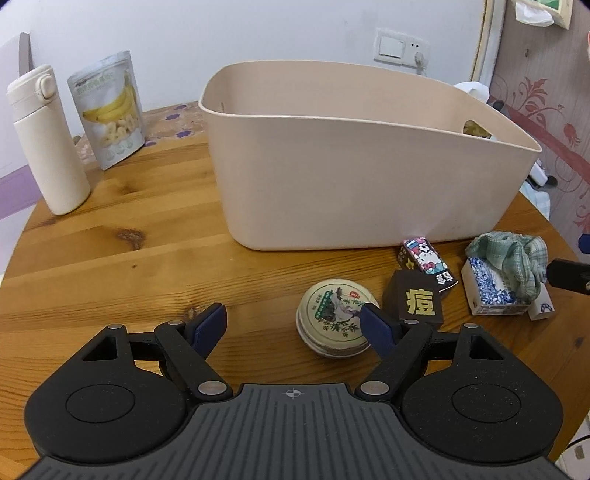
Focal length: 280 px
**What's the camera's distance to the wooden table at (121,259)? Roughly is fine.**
I'd estimate 21 cm.

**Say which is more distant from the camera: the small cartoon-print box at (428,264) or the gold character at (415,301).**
The small cartoon-print box is deeper.

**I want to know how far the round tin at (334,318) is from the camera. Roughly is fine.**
16 cm, roughly.

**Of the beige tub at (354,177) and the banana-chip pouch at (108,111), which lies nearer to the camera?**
The beige tub is the nearer one.

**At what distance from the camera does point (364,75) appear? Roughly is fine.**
Roughly 29 cm from the viewpoint.

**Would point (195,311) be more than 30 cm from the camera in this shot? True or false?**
False

